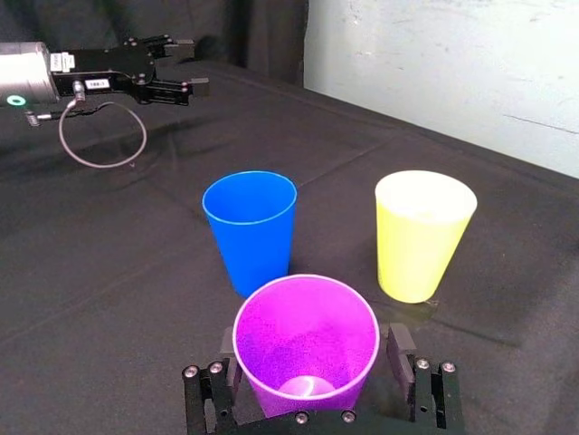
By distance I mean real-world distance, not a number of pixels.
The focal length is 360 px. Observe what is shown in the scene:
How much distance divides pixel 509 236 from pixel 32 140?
0.625 metres

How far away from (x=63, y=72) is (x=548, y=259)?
1.561ft

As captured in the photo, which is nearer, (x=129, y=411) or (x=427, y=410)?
(x=427, y=410)

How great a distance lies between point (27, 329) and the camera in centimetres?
25.8

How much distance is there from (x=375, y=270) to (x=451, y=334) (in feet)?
0.247

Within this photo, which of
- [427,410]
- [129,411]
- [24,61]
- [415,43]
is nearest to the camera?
[427,410]

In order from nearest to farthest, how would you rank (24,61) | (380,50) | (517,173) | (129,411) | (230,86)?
1. (129,411)
2. (24,61)
3. (517,173)
4. (230,86)
5. (380,50)

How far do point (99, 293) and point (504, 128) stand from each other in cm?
71.8

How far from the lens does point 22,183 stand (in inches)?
16.60

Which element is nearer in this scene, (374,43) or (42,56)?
(42,56)

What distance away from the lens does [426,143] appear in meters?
0.470

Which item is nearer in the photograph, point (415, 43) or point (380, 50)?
point (415, 43)

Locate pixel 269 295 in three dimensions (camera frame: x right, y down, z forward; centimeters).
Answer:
(-1.2, 3.6, 17.7)

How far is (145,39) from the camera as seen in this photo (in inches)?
15.90

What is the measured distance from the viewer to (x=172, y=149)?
0.483 m

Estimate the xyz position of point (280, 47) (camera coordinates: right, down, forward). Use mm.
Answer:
(-30, -432, 873)

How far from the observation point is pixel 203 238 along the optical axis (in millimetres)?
334

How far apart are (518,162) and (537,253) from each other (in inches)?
6.48

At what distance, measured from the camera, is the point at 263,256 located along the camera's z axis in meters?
0.240

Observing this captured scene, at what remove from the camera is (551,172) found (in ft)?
1.325

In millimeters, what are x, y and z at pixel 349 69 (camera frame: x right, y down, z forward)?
(144, -391, 902)

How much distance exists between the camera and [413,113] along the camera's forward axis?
0.809 m

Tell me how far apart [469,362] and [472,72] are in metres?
0.629
